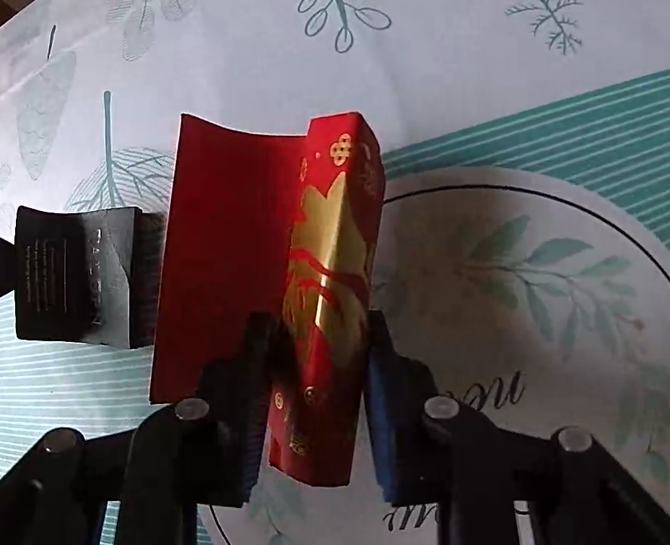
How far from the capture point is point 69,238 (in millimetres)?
177

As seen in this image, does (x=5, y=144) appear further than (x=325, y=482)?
Yes

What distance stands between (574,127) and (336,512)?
169 mm

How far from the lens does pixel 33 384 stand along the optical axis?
19.7 cm

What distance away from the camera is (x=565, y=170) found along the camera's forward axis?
0.146m

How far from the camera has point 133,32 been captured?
213 mm

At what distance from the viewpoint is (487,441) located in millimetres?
71

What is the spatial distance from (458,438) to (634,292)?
0.352 ft

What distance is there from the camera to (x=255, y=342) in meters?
0.106

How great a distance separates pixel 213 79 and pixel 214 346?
0.422 feet

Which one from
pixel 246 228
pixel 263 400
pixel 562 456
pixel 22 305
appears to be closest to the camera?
pixel 562 456

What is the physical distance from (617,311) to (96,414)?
22.1 cm

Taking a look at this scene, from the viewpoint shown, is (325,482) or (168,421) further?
(325,482)

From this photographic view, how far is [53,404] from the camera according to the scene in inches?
7.54

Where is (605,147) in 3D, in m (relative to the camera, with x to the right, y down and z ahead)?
(0.103, -0.044, 0.143)

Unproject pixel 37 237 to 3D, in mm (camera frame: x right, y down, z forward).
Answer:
(-128, -11, 163)

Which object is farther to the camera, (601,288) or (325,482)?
(601,288)

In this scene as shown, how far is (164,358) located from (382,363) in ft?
0.221

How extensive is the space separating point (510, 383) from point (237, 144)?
0.391 ft

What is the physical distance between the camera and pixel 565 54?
15.0 cm

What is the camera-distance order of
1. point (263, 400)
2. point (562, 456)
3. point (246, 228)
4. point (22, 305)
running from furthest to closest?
point (22, 305)
point (246, 228)
point (263, 400)
point (562, 456)

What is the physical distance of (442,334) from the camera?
0.492 feet

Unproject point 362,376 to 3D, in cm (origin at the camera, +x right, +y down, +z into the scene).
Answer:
(0.7, 2.5, 10.6)
